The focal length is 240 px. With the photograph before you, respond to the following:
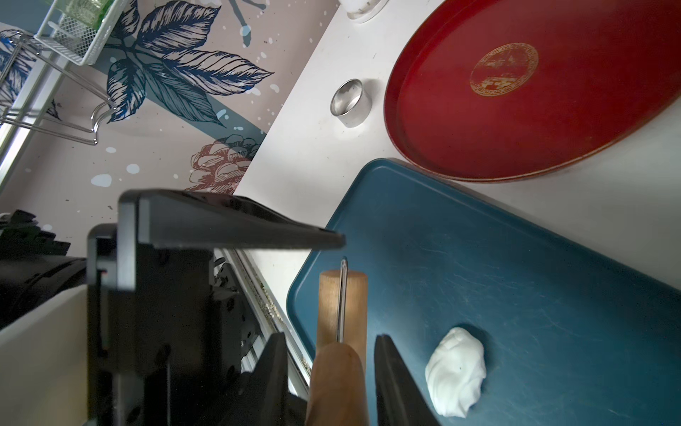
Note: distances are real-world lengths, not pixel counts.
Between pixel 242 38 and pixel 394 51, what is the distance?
39.1 cm

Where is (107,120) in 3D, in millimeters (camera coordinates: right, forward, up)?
(-495, 503, 176)

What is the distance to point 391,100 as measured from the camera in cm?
37.9

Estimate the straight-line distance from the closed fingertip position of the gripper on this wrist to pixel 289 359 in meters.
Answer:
0.308

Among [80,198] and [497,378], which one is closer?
[497,378]

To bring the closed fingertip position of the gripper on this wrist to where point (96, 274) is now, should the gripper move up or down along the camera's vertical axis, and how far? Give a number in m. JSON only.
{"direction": "up", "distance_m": 0.025}

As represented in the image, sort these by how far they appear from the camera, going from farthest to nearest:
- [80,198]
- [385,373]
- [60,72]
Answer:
1. [80,198]
2. [60,72]
3. [385,373]

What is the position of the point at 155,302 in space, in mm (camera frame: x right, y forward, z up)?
(-81, 103, -37)

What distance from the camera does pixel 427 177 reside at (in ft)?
0.992

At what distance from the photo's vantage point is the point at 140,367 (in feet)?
0.321

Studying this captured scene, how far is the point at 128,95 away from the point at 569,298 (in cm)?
77.3

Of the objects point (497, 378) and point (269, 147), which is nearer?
point (497, 378)

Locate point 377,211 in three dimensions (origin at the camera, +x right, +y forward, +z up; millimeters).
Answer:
(51, 340, -1)

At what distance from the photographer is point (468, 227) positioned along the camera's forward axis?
26.1cm

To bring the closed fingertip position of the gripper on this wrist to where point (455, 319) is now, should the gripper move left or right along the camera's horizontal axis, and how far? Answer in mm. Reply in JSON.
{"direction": "right", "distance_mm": 114}

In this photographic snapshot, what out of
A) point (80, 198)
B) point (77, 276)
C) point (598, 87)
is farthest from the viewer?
point (80, 198)

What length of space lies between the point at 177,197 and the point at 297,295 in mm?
319

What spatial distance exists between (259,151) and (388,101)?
0.389 m

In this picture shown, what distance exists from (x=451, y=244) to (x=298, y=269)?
24.9cm

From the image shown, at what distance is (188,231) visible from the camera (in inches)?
3.79

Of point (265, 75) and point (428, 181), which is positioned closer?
point (428, 181)

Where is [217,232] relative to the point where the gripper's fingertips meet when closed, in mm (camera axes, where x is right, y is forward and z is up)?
(-52, 3, 42)

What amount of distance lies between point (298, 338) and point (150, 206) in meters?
0.321

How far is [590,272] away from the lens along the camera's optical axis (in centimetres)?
19.5

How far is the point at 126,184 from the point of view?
564mm

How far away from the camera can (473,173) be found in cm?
27.7

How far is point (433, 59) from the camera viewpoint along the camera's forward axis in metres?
0.370
